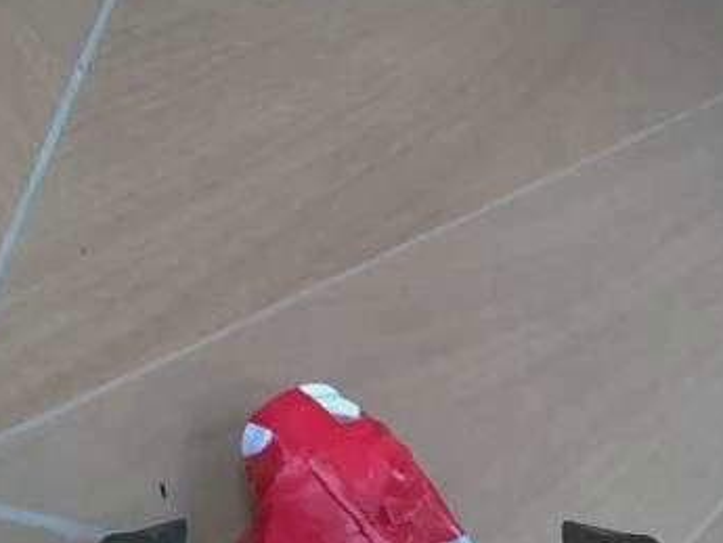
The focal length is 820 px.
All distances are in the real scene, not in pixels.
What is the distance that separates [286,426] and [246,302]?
0.223 feet

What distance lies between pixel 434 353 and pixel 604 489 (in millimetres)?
76

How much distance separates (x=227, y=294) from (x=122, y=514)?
78 millimetres

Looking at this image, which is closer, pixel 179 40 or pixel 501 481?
pixel 501 481

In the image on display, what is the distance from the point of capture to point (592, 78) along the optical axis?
15.99 inches

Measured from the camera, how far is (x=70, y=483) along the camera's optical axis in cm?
20.9

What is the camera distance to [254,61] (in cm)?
31.8

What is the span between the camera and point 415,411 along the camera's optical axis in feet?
0.87

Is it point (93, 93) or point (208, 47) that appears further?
point (208, 47)

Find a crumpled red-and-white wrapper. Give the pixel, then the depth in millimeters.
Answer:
(346, 508), 190 millimeters

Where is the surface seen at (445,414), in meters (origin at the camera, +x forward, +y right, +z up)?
(0.270, 0.028, -0.047)

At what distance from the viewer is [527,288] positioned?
12.40 inches

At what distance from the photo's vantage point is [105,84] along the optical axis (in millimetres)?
283

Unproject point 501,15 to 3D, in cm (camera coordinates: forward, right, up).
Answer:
(40.2, 6.6, 12.0)

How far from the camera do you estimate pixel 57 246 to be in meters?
0.24

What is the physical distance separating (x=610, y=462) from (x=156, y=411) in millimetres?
161

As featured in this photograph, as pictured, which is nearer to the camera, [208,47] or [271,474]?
[271,474]

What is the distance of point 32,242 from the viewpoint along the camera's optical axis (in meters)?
0.24
